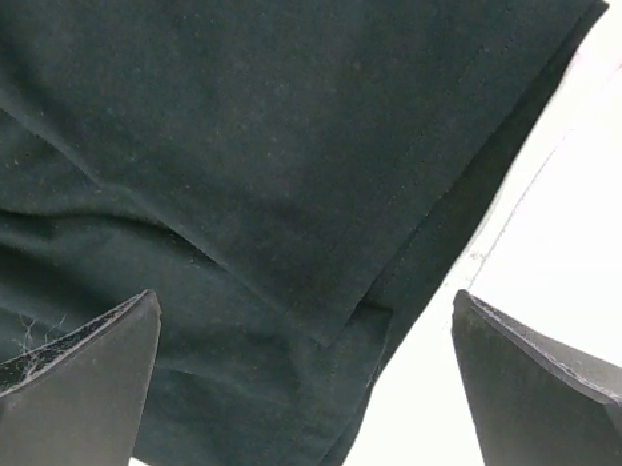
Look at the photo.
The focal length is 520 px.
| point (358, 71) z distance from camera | 18.1 cm |
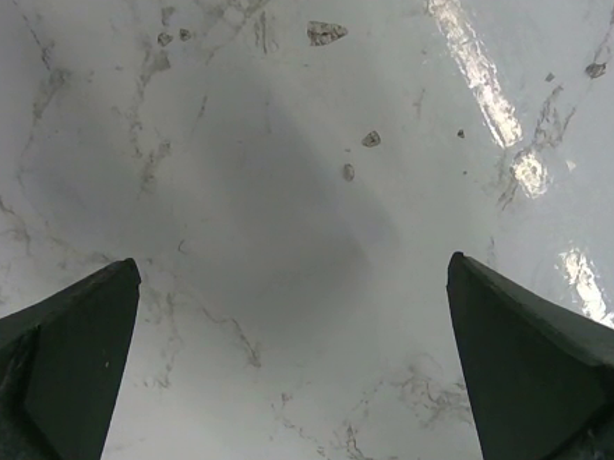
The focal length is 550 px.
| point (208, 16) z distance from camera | 14.3 cm |
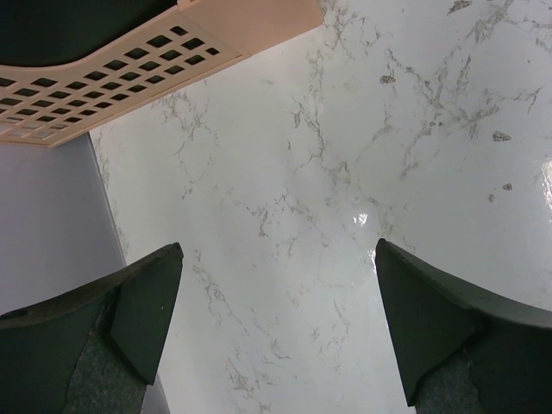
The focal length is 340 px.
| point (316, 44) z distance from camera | 25.9 cm |
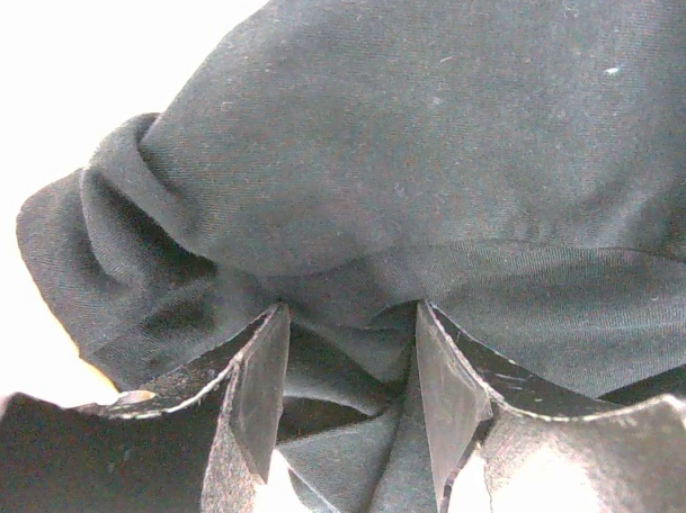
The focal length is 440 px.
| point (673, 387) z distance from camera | 13.4 cm |
